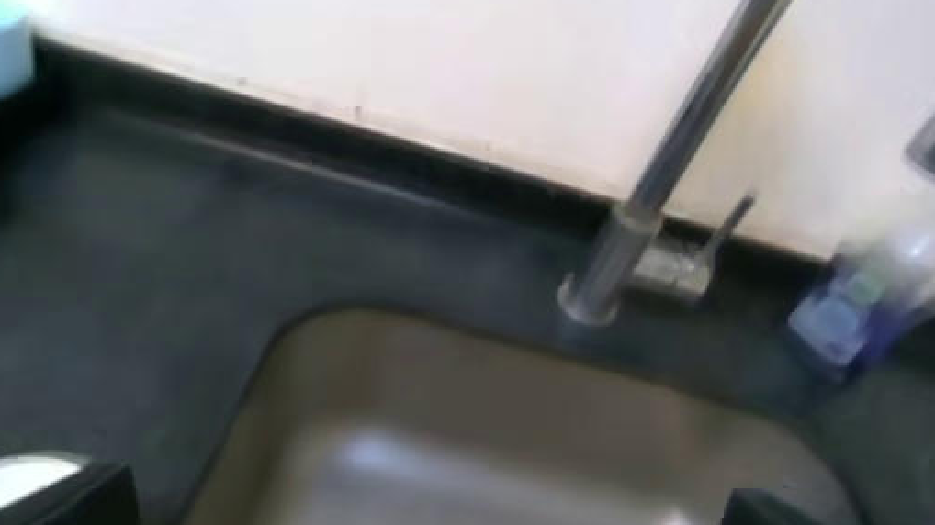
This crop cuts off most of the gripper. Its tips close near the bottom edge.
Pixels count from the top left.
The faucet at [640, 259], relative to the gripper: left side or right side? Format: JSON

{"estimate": "right"}

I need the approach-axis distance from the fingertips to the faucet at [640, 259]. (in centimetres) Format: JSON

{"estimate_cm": 30.7}

